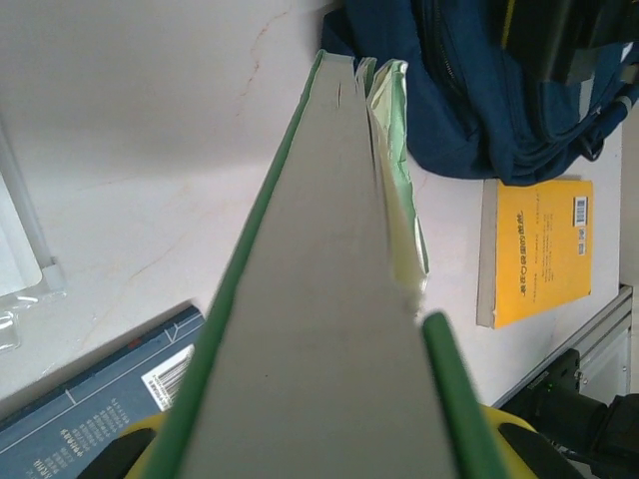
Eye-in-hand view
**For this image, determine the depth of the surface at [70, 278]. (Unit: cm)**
18.0 cm

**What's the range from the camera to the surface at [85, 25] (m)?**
0.174 m

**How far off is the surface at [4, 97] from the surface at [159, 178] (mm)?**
68 mm

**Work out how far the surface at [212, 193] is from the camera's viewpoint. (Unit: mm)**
215 mm

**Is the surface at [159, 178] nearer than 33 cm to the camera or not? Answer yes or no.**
Yes

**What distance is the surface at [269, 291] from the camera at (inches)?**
2.5 in

